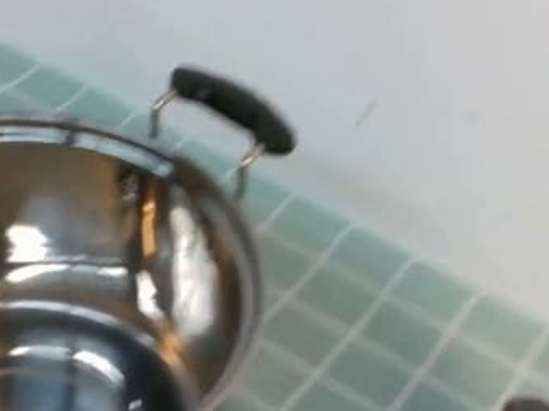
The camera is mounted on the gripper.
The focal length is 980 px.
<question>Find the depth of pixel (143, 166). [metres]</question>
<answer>It's about 0.518 m away.</answer>
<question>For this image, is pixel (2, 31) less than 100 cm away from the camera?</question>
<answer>Yes</answer>
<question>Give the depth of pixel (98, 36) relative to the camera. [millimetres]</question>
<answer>747 mm from the camera.</answer>
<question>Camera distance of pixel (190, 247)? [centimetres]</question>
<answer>Somewhere near 51.6 cm.</answer>
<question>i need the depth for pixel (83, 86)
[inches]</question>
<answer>The depth is 29.4 in.</answer>
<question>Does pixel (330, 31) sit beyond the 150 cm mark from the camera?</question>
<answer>No</answer>
